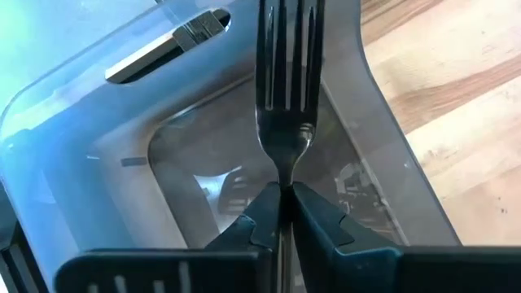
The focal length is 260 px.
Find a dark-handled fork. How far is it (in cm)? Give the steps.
Location: (286, 119)
Endpoints: (256, 93), (317, 96)
Span in pixels = √((317 − 256)² + (96 − 93)²) = 61 px
True span ≈ 2.5 cm
Distance from the camera = focal length × true span ÷ span in pixels = 260 × 2.5 ÷ 61 = 10.7 cm
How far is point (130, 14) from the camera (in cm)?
17.8
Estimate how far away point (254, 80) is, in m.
0.168
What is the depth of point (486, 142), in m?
0.151
